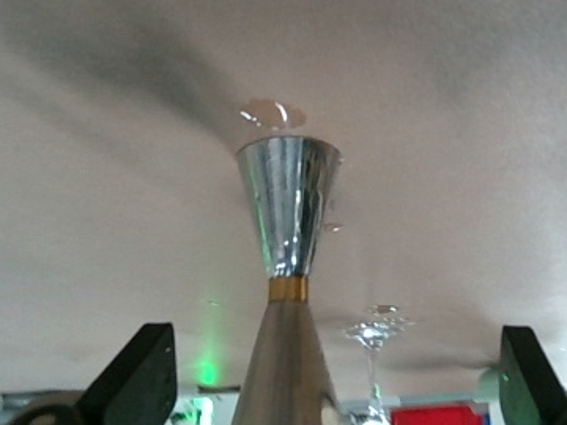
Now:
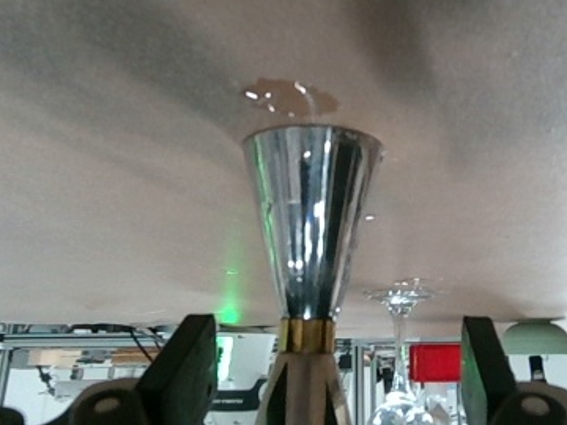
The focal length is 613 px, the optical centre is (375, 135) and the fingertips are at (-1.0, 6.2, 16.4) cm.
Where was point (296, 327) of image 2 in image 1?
[279, 285]
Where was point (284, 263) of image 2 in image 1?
[268, 237]
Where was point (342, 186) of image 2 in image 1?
[312, 179]
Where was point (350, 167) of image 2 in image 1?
[318, 165]
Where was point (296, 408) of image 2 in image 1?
[283, 364]
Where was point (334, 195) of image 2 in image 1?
[306, 187]
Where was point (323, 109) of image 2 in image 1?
[295, 122]
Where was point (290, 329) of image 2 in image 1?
[275, 295]
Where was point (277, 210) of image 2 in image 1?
[263, 201]
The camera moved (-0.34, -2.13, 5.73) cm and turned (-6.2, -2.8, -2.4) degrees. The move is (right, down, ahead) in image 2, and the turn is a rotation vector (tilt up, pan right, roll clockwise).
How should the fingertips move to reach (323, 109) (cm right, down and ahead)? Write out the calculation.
Match in image 1: (295, 122)
Lens distortion: small
Without the rotation = (295, 122) rotated by (6.2, 2.8, 2.4) degrees = (327, 53)
Parallax in y = 53 - 109 = -56 px
Pixels from centre = 53 - 135 = -82 px
Depth = (focal length * move down - pixels from centre * move ahead) / parallax = (613 * (-2.13) - (-82) * 5.73) / (-56) = (-1305.69 - (-469.86)) / (-56) = -835.83 / (-56) = 14.9 cm
Right of the camera = (x - centre x) * depth / focal length = (323 - 375) * 14.9 / 613 = -1.3 cm
Down from the camera = (y - centre y) * depth / focal length = (109 - 135) * 14.9 / 613 = -0.6 cm
Offset = (right, down, depth) - fingertips = (-1.3, -0.6, 14.9) - (-1.0, 6.2, 16.4) = (-0.3, -6.8, -1.5) cm
Would the fingertips close on that exact spot? no
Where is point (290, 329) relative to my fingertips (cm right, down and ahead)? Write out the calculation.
Match in image 1: (275, 295)
Lens distortion: small
Without the rotation = (275, 295) rotated by (6.2, 2.8, 2.4) degrees = (302, 221)
Parallax in y = 221 - 329 = -108 px
Pixels from centre = 221 - 135 = 86 px
Depth = (focal length * move down - pixels from centre * move ahead) / parallax = (613 * (-2.13) - 86 * 5.73) / (-108) = (-1305.69 - 492.78) / (-108) = -1798.47 / (-108) = 16.7 cm
Right of the camera = (x - centre x) * depth / focal length = (290 - 375) * 16.7 / 613 = -2.3 cm
Down from the camera = (y - centre y) * depth / focal length = (329 - 135) * 16.7 / 613 = 5.3 cm
Offset = (right, down, depth) - fingertips = (-2.3, 5.3, 16.7) - (-1.0, 6.2, 16.4) = (-1.3, -0.9, 0.3) cm
Would the fingertips close on that exact spot? yes
